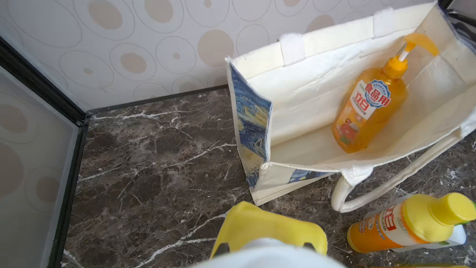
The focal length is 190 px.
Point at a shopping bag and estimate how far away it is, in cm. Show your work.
Position in the image: (290, 81)
Endpoints: (345, 23), (389, 190)
Size in the image = √((389 - 345)² + (190 - 23)²) = 173 px
Real size ≈ 26.5 cm
Distance = focal length · real size / size in the image = 190 · 26.5 / 173 = 29.1 cm
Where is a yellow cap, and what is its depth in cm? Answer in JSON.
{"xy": [453, 209], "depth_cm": 19.1}
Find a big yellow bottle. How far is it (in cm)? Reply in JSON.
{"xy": [379, 93], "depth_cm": 34.7}
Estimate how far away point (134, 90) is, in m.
0.56
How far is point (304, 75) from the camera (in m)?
0.30
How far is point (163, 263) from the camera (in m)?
0.36
